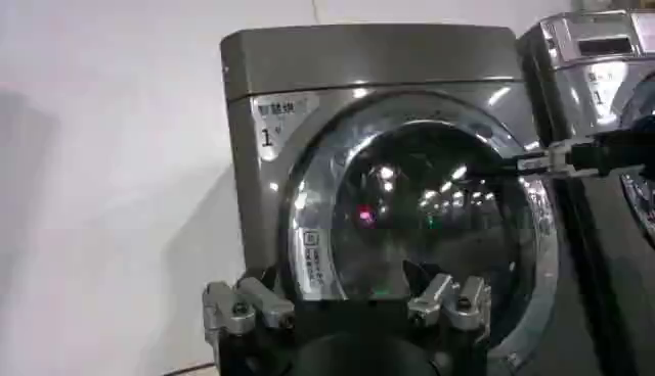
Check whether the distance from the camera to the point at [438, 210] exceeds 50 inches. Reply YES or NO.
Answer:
NO
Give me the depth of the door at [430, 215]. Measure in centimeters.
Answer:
About 65.9 centimeters
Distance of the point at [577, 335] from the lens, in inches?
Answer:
About 27.8 inches
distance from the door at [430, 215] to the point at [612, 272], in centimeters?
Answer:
About 43.1 centimeters
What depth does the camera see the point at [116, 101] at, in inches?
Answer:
About 43.7 inches
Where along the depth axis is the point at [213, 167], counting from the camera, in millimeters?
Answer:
About 1126 millimeters
